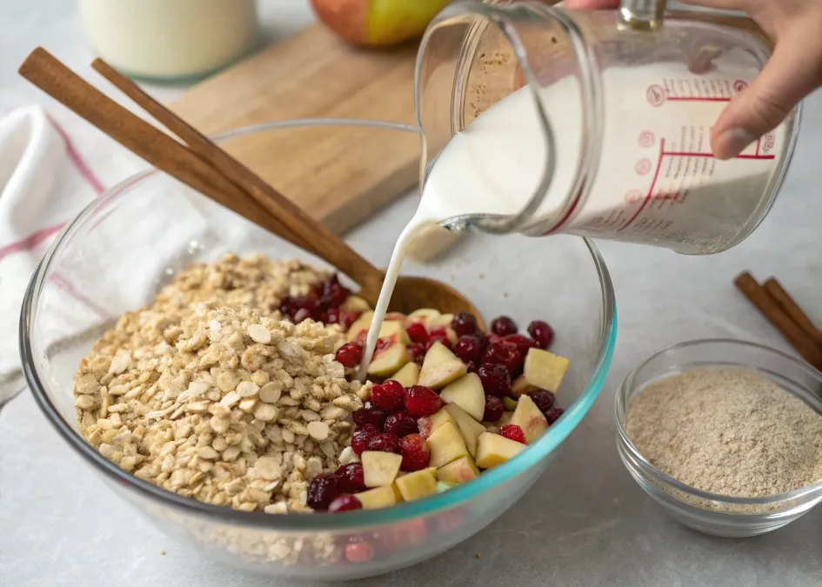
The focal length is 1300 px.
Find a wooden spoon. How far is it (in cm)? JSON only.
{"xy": [223, 179], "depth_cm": 60.9}
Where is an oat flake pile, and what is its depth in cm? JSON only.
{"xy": [221, 389], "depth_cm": 52.5}
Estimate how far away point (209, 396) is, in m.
0.523
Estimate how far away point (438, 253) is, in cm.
67.1
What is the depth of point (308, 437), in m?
0.528
